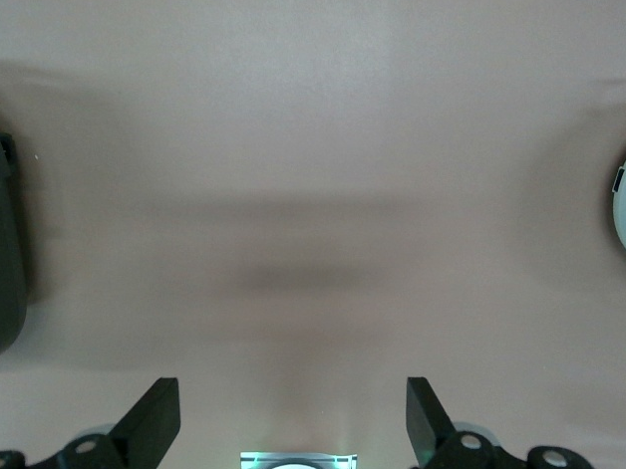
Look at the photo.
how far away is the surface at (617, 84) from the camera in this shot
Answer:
Estimated at 0.462 m.
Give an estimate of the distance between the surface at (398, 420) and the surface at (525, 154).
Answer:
Best guess: 0.440 m.
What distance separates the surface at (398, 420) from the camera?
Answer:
It's roughly 0.610 m from the lens.
